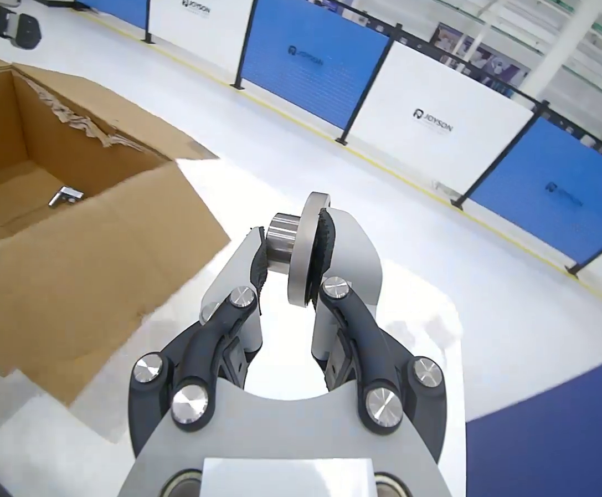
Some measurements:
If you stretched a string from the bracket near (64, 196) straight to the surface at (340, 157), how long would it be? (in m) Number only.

2.352

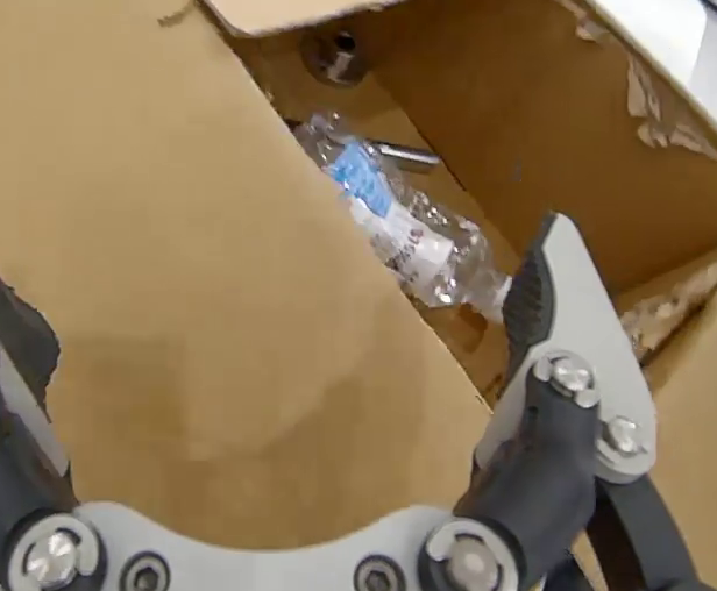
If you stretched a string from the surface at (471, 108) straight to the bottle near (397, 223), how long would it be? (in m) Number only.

0.122

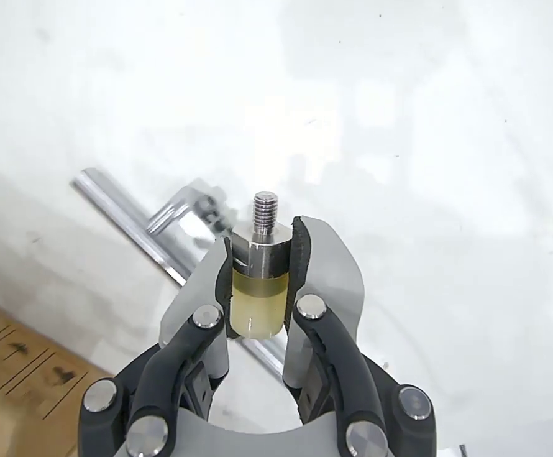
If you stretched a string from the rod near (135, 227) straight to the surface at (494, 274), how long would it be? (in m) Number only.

0.208

